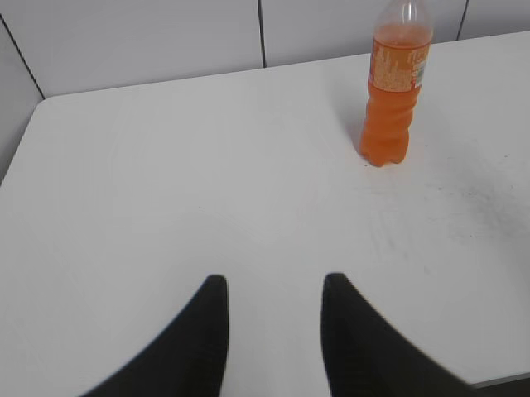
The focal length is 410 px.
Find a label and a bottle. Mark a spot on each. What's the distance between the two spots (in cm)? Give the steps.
Label: pixel (396, 68), depth ≈ 45.3 cm
Bottle: pixel (403, 26), depth ≈ 43.3 cm
Offset across the image ≈ 3.8 cm
Depth offset = 45.3 - 43.3 = 2.0 cm
Straight-line distance = √(offset across the image² + depth offset²) = √(3.8² + 2.0²) = 4.3 cm
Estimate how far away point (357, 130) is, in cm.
61.1
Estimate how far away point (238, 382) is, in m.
0.372
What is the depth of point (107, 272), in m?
0.464
